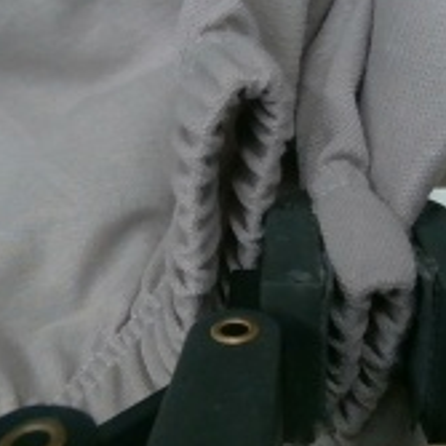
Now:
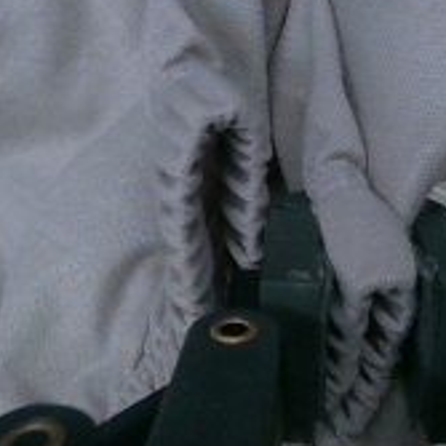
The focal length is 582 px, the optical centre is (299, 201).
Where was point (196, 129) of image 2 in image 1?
moved
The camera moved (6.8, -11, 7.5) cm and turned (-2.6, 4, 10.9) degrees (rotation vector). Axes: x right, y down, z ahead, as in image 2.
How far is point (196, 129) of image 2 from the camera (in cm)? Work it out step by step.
Match in image 1: it moved, so can't triangulate
Estimated depth ~ 9.2 cm
